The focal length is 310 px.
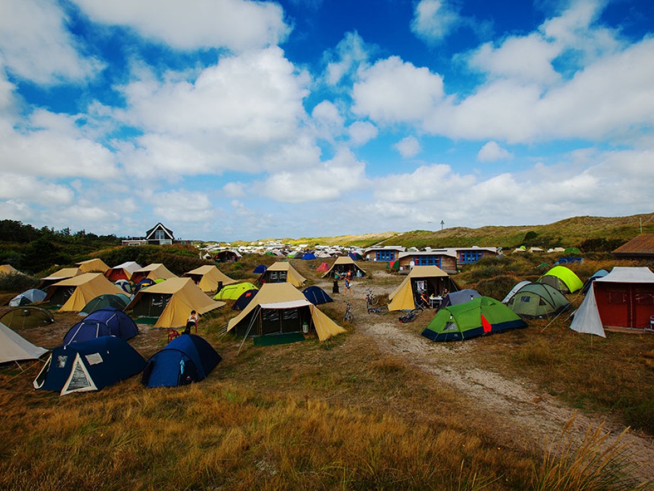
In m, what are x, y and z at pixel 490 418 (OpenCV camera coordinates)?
(3.53, 3.75, 6.68)

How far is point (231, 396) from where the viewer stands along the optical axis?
301 inches

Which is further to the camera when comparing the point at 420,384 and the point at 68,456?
the point at 420,384

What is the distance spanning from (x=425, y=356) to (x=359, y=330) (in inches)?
171

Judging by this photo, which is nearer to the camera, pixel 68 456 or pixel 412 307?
pixel 68 456

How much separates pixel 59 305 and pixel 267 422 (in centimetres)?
2302

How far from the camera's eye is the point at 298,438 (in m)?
5.34

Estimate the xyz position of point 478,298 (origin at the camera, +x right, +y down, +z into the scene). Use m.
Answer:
(6.50, 2.30, 13.25)

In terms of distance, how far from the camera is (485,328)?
486 inches

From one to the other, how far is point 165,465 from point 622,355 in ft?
41.9

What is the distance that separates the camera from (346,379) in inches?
362

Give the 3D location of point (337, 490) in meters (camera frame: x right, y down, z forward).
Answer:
(0.13, 3.16, 4.00)

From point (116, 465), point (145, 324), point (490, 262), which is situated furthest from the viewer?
point (490, 262)

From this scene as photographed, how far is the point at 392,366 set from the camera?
9.63m

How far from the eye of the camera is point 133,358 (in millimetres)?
10464

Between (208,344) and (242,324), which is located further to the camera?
(242,324)

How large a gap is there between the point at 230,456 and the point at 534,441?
548cm

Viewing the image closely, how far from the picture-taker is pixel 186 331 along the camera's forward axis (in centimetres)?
1463

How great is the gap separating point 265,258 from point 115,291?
3323 cm

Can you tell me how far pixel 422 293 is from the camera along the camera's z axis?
61.5ft

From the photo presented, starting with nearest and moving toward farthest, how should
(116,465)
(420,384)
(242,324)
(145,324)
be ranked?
(116,465), (420,384), (242,324), (145,324)

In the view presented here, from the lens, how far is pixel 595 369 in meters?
8.69

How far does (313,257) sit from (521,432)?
5639 centimetres
